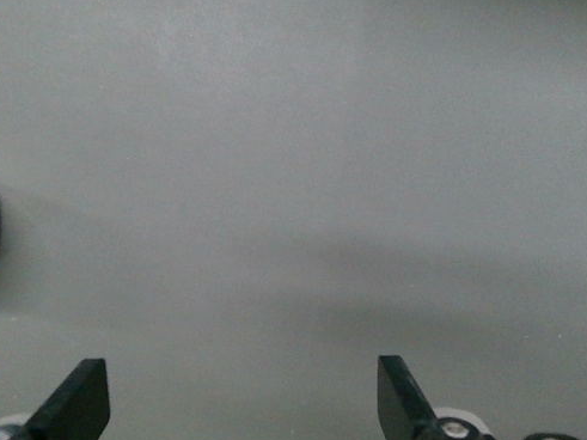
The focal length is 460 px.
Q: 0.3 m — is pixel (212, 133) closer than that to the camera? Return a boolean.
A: False
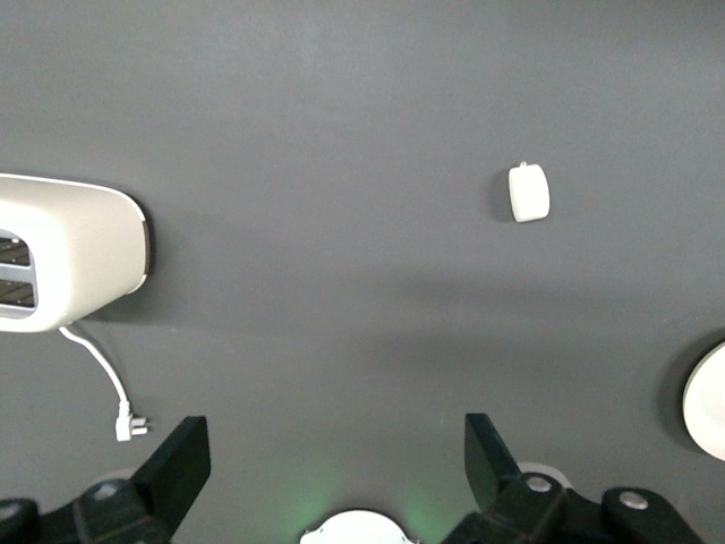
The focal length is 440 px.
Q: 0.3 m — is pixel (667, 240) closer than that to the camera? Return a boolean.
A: False
